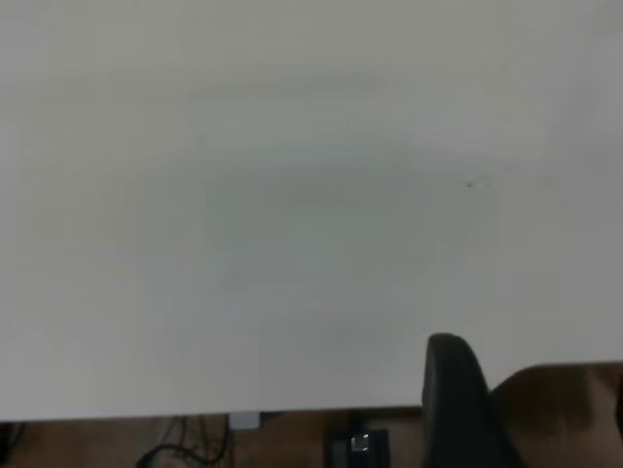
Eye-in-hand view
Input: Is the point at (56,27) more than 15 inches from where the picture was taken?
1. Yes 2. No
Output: 1
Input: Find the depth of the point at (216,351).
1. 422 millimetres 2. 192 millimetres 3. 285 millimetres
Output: 1
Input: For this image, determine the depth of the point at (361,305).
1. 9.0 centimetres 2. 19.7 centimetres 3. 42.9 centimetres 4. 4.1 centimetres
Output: 3
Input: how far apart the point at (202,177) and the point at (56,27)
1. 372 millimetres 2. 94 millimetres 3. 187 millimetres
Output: 3
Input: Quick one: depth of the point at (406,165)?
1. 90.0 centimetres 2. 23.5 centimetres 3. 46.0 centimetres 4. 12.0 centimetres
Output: 3
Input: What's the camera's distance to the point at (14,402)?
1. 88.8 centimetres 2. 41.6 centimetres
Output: 2
